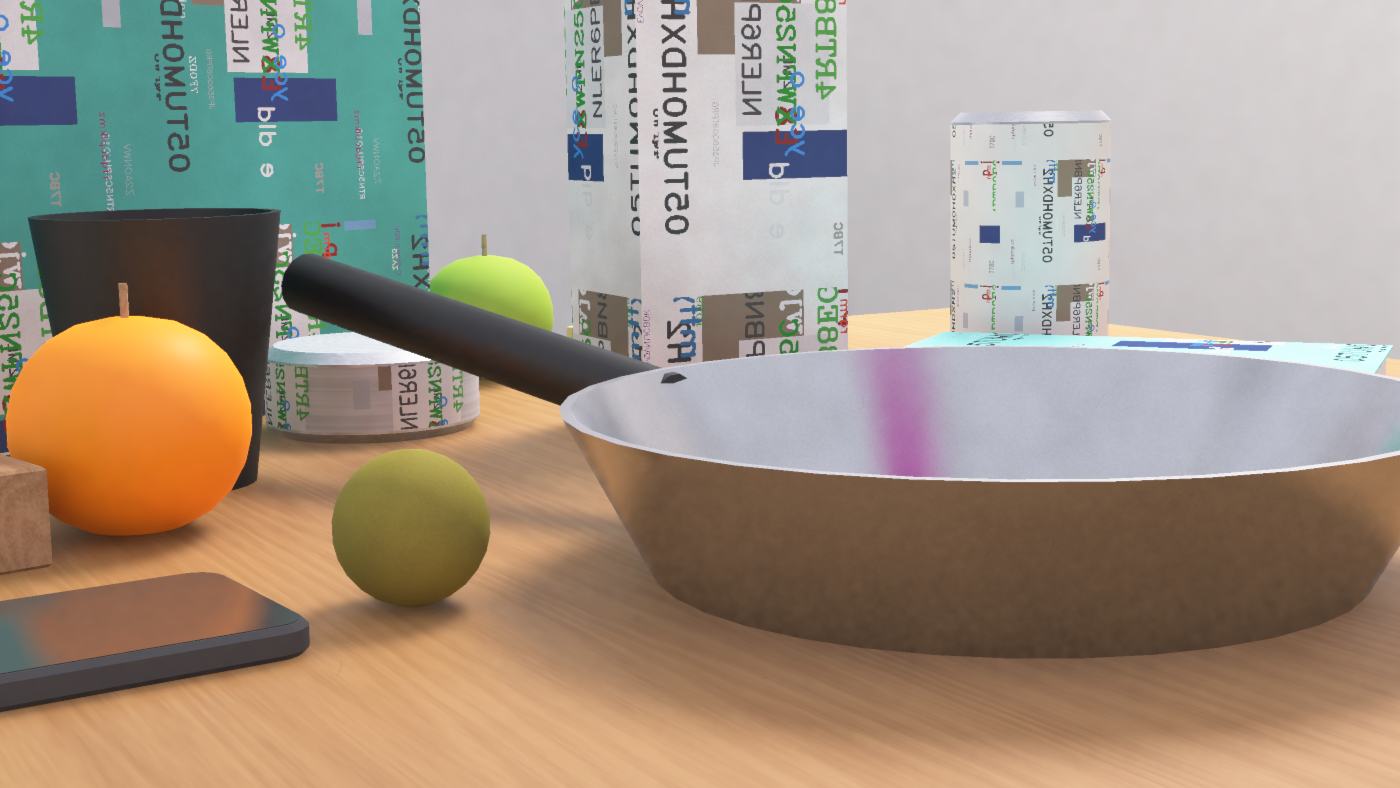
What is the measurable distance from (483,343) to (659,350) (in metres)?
0.110

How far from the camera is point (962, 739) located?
0.374m

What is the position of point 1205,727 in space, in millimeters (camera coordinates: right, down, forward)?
(100, 66, 379)

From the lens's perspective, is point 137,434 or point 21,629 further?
point 137,434

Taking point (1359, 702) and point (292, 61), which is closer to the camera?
point (1359, 702)

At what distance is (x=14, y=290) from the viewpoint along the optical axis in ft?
2.335

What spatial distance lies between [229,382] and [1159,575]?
0.286m

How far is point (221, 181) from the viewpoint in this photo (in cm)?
78.0

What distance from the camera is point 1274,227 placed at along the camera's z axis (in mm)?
3321

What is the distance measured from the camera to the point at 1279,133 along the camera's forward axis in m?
3.295

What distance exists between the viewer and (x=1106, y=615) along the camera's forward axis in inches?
16.58

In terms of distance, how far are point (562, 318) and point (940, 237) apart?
1143 mm

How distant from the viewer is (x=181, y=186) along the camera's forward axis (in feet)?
2.509

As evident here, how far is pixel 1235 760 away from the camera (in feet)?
1.179

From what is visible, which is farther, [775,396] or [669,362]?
[669,362]

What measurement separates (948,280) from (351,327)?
321.2 cm

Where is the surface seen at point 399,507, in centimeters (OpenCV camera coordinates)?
(-7.3, 2.8, 46.5)
